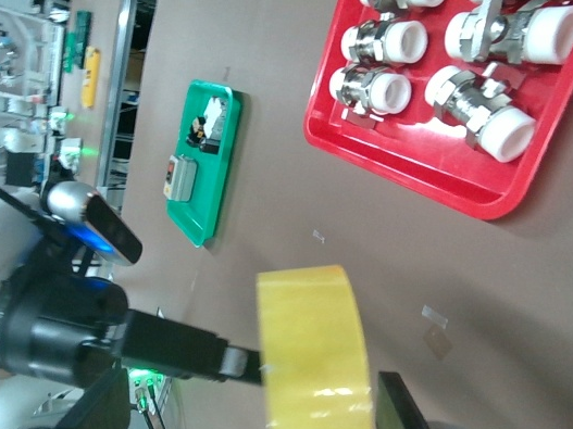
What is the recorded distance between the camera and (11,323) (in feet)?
0.85

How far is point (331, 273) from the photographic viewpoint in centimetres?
22.4

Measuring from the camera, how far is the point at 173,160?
97.9 cm

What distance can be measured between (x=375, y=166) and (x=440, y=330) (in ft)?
0.62

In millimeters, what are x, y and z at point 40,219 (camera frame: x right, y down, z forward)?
(-165, 4, 280)

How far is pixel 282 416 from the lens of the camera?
0.19 meters

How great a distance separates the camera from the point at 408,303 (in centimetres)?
45.4

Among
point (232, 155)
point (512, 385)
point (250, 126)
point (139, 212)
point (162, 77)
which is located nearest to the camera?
point (512, 385)

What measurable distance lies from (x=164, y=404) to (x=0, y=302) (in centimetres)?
89.7

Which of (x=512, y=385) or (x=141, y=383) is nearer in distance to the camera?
(x=512, y=385)

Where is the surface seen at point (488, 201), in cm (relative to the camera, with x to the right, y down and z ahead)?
(17.4, -1.1, 36.1)

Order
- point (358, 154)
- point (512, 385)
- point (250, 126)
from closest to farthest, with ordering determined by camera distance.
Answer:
point (512, 385) < point (358, 154) < point (250, 126)

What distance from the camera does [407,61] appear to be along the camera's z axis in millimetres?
450

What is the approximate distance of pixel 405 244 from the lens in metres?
0.47

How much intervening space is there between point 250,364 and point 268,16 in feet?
2.19

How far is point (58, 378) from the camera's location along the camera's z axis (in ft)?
0.87

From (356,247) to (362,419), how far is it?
35.5cm

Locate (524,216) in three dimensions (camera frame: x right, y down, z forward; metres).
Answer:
(0.205, 0.002, 0.360)

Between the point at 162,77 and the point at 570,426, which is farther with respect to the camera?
the point at 162,77

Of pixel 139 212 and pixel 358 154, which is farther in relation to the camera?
pixel 139 212

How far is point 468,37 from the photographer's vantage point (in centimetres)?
35.9

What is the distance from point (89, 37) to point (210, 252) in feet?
8.24

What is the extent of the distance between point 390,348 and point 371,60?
324 mm
